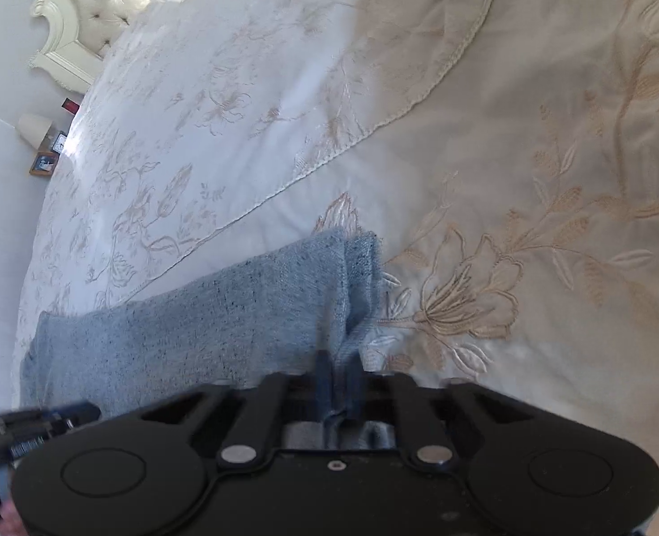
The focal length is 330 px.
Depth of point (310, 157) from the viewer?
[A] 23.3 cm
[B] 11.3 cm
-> [A]
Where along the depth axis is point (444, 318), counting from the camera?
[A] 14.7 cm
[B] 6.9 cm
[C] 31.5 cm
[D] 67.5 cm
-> [A]
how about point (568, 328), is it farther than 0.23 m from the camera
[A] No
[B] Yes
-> [A]
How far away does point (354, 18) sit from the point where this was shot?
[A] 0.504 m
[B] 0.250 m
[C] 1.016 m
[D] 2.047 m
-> [B]
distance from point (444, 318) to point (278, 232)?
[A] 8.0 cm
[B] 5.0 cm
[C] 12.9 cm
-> [C]
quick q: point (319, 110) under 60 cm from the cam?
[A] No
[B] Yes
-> [B]
